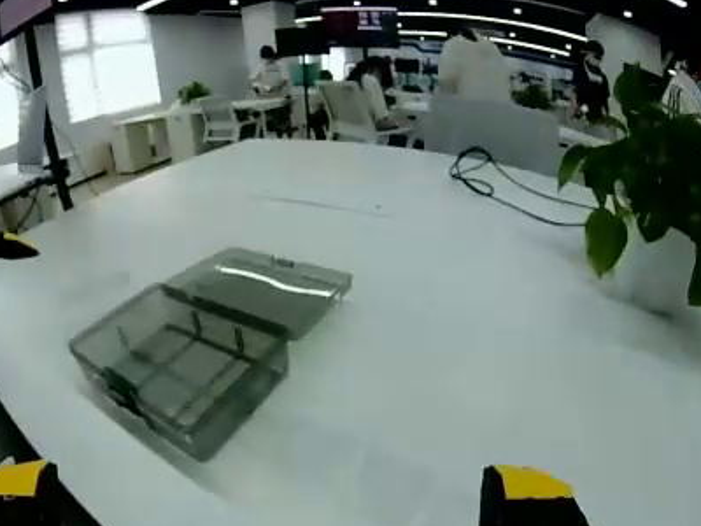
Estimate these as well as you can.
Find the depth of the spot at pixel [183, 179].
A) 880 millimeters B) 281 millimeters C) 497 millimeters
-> A) 880 millimeters
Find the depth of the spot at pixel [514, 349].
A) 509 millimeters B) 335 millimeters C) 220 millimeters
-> B) 335 millimeters
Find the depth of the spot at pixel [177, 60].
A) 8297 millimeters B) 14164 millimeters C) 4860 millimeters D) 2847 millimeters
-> C) 4860 millimeters
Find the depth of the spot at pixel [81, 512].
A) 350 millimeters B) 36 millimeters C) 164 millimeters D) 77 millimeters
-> C) 164 millimeters
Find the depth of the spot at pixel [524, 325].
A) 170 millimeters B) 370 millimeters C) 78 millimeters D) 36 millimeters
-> B) 370 millimeters
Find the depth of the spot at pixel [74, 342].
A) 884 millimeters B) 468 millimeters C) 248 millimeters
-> C) 248 millimeters
